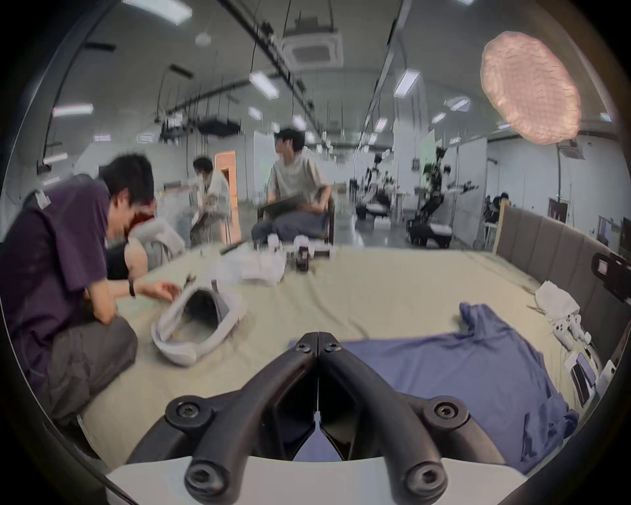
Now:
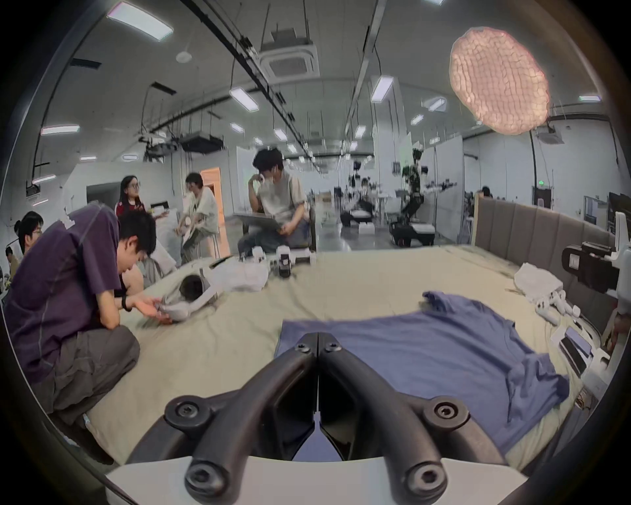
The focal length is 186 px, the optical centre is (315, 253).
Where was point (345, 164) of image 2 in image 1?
[362, 157]
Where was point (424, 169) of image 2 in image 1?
[447, 168]
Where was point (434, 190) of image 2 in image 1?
[454, 191]
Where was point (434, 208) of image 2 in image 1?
[452, 209]
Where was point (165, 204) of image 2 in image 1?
[178, 185]
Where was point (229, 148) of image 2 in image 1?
[246, 133]
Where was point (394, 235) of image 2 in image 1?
[411, 233]
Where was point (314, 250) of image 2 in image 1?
[331, 242]
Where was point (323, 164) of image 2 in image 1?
[340, 155]
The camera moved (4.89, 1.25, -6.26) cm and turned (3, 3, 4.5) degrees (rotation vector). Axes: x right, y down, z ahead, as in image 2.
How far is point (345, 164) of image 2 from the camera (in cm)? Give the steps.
Same point in image 1: (362, 157)
Lens distortion: too large to triangulate
Depth ≈ 675.4 cm
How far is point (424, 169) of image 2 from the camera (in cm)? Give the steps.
Same point in image 1: (447, 168)
Lens distortion: too large to triangulate
Depth ≈ 214.5 cm
